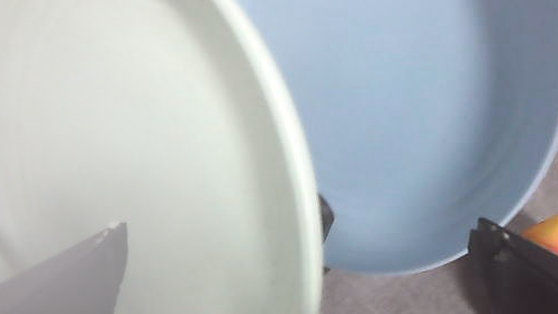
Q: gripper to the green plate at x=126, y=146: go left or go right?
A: Left.
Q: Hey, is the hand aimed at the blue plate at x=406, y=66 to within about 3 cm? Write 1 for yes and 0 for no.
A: 0
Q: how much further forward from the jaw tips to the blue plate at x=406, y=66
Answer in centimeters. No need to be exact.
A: 11 cm.
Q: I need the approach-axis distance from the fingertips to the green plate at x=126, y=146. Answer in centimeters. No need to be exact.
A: 7 cm.
